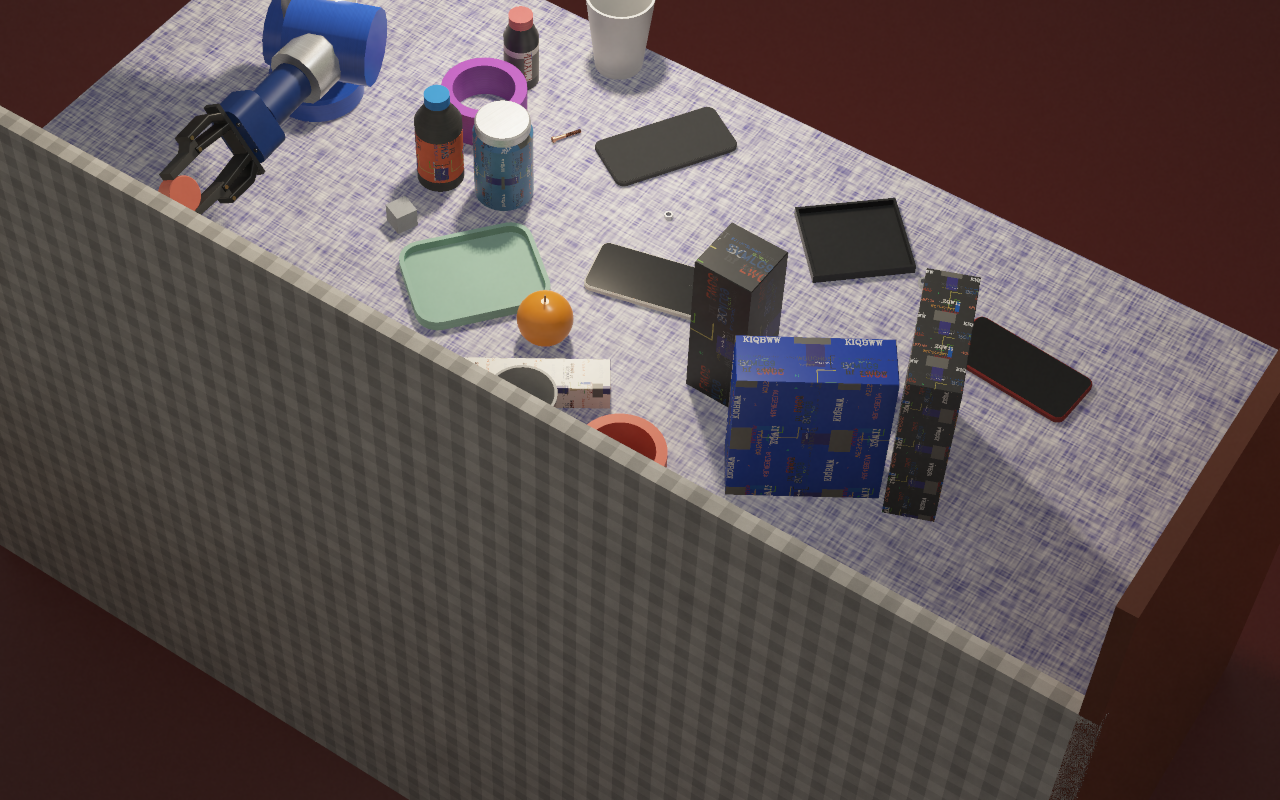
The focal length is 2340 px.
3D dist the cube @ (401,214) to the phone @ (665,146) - 34 cm
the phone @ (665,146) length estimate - 16 cm
